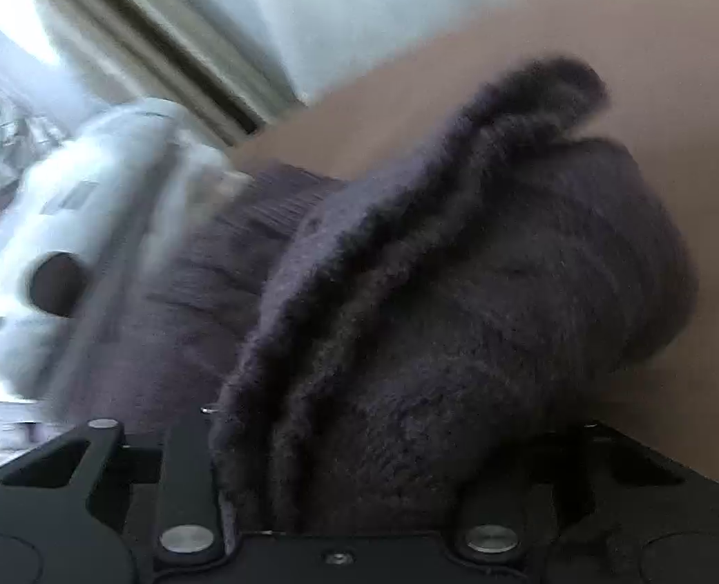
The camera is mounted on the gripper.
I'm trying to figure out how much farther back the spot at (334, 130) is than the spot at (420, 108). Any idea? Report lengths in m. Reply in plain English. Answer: 0.085 meters farther.
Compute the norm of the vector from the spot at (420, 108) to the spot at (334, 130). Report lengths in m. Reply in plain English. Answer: Roughly 0.112 meters.
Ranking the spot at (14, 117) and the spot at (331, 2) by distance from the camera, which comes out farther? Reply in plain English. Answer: The farther one is the spot at (14, 117).
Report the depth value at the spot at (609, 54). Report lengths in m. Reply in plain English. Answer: Depth: 0.273 meters.
